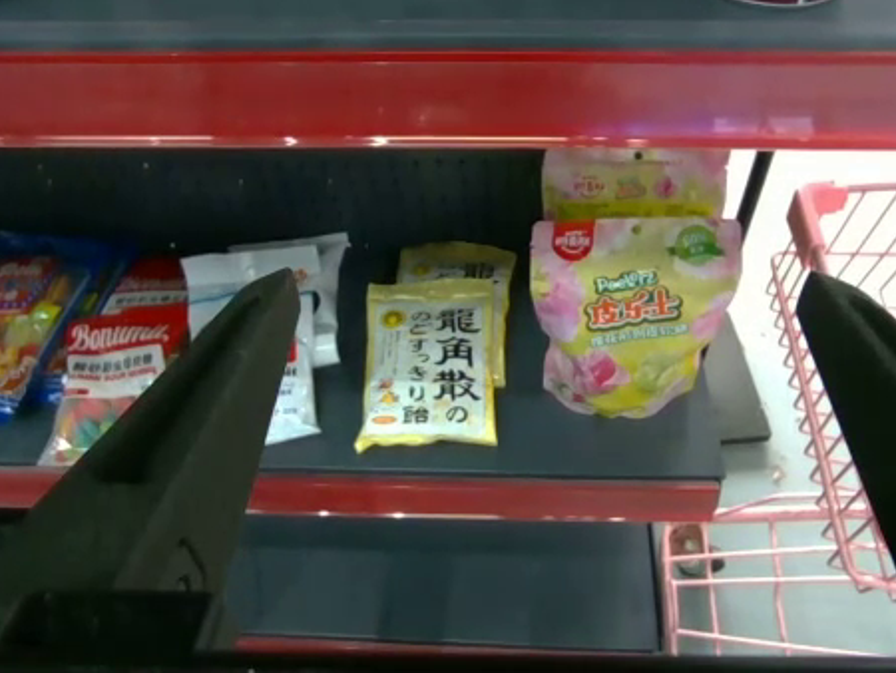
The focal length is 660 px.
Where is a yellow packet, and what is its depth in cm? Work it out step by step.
Location: (429, 317)
Endpoints: (367, 366), (488, 363)
Apparent size = sqrt((488 - 367)**2 + (366 - 363)**2) = 121 px
True size ~ 11.8 cm
Depth = focal length * true size / apparent size = 660 * 11.8 / 121 = 64.4 cm
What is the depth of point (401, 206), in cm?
72.4
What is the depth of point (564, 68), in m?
0.26
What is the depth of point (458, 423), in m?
0.60
